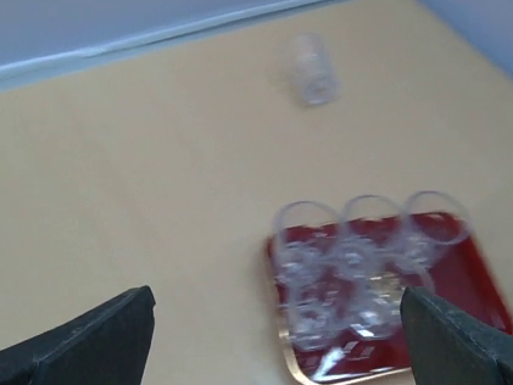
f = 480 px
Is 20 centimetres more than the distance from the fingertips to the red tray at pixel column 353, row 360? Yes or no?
No.

